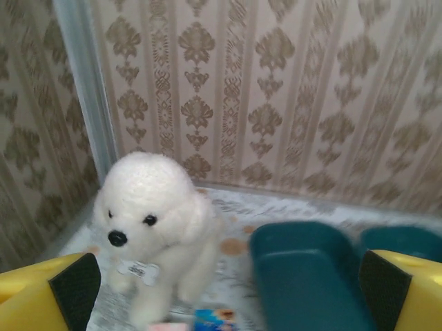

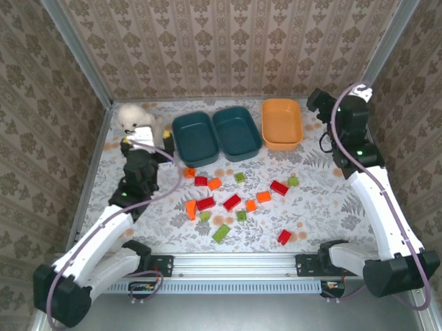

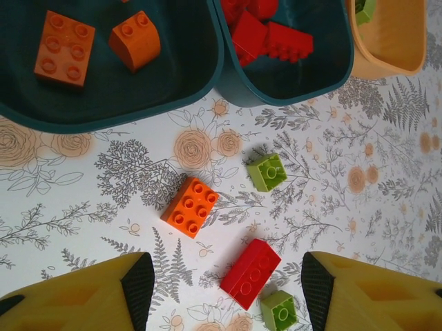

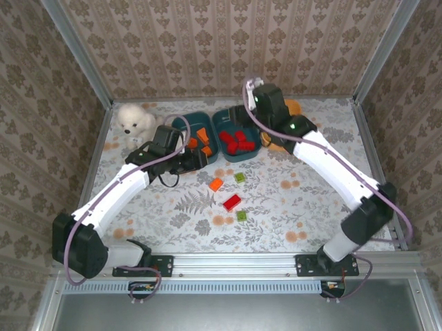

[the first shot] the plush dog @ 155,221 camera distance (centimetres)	29.0
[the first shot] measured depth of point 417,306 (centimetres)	6.7
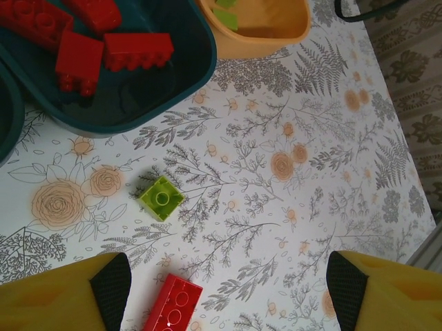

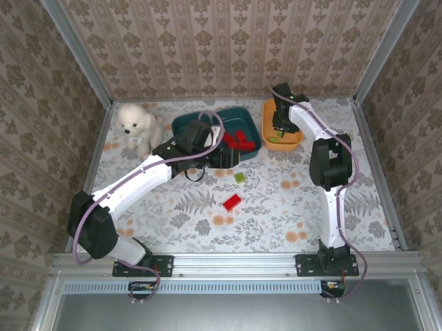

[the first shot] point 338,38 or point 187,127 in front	point 338,38
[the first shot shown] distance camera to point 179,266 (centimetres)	34.8
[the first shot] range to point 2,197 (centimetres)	40.2
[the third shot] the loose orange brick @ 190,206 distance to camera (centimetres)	24.2
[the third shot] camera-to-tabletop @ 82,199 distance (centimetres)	21.9
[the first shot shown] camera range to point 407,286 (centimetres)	7.0
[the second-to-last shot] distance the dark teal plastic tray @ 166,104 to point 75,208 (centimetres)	12.2
